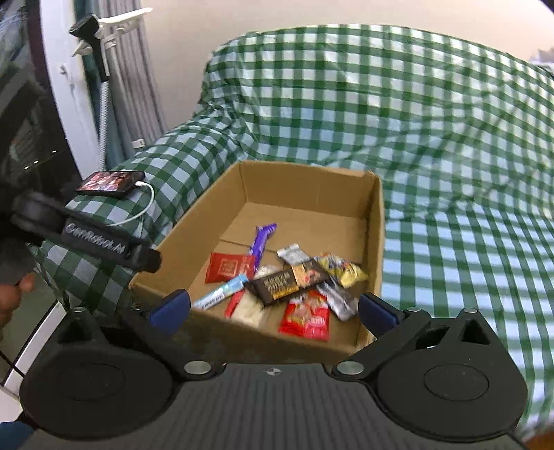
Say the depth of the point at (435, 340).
Its depth is about 7.6 cm.
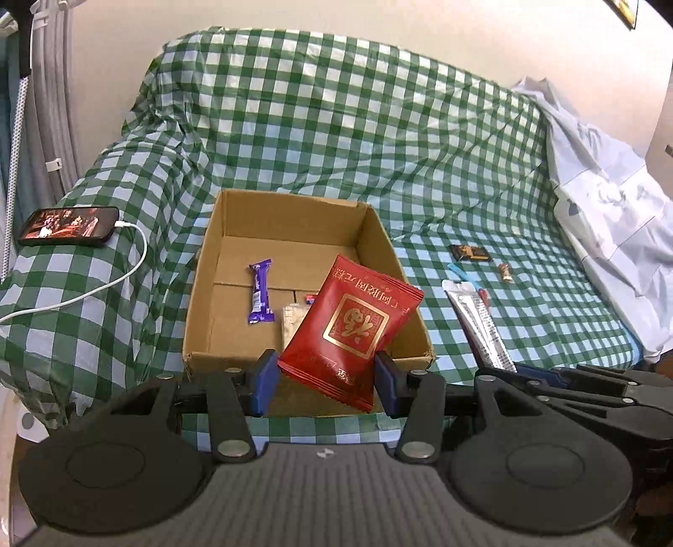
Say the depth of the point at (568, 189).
Its depth is about 82.3 cm.
